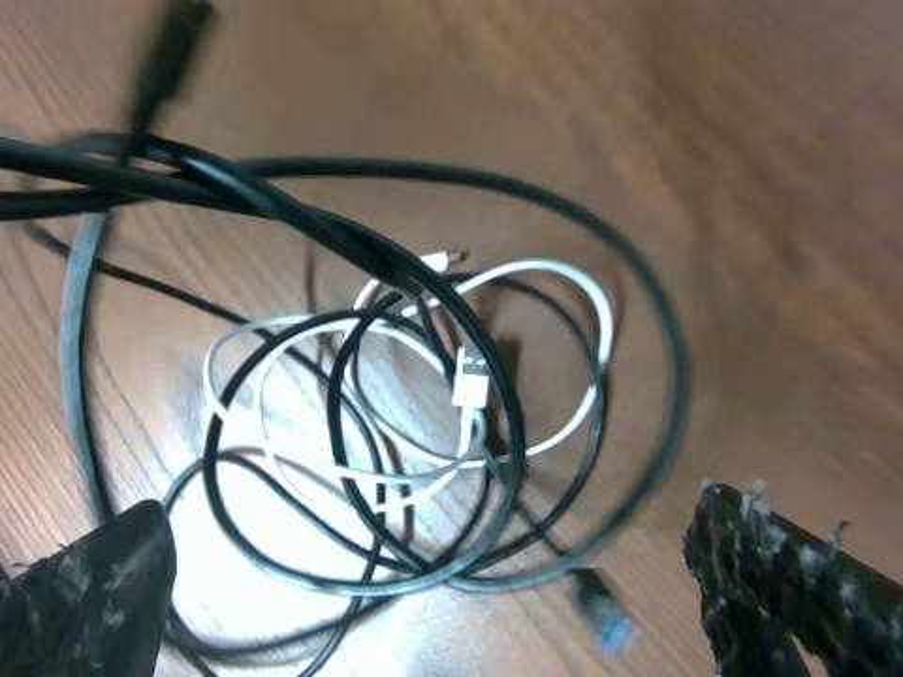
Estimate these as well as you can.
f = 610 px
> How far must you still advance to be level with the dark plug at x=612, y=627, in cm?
11.8 cm or so.
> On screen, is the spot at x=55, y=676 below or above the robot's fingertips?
The spot at x=55, y=676 appears below the robot's fingertips in the camera image.
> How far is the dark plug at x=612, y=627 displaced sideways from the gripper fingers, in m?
Approximately 0.086 m right.
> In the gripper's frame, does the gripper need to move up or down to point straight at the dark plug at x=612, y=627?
Go down.
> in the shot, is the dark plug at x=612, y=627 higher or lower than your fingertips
In the shot, the dark plug at x=612, y=627 appears lower than the fingertips.
